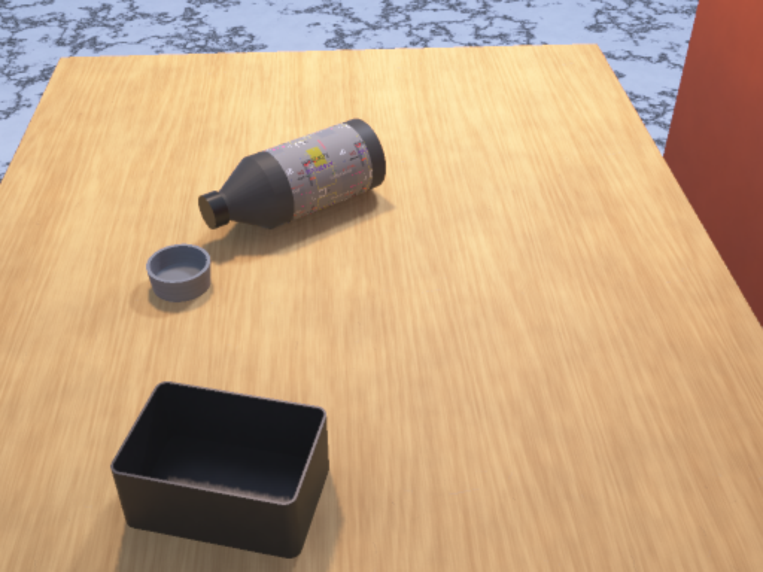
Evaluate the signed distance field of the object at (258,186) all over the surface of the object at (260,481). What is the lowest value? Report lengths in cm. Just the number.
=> 20.1
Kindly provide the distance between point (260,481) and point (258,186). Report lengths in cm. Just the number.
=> 26.8
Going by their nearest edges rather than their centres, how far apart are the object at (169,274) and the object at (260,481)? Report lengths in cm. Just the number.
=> 13.7
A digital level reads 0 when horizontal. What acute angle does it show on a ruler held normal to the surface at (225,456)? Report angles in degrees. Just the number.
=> 90
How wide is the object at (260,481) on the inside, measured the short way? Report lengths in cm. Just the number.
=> 7.2
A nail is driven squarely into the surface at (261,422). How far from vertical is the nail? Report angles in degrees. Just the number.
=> 90
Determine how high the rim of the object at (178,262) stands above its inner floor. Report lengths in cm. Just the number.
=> 1.6
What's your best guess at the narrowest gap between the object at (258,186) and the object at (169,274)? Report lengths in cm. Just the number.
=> 2.4
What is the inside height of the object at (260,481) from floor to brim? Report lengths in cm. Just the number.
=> 4.9
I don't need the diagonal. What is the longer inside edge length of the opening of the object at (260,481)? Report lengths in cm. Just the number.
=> 10.8
